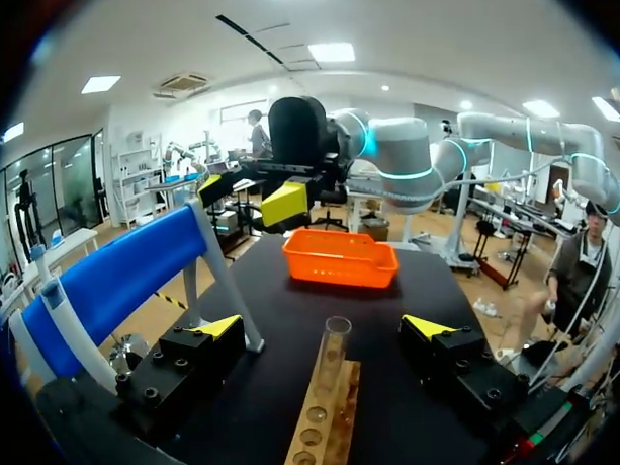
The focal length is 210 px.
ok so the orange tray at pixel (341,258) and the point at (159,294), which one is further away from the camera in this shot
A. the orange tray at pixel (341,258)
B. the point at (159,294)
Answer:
B.
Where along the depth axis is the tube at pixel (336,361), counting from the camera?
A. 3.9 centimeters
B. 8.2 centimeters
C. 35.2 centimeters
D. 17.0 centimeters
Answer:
D.
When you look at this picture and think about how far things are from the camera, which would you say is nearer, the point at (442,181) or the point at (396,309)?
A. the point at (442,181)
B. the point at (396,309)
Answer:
A.
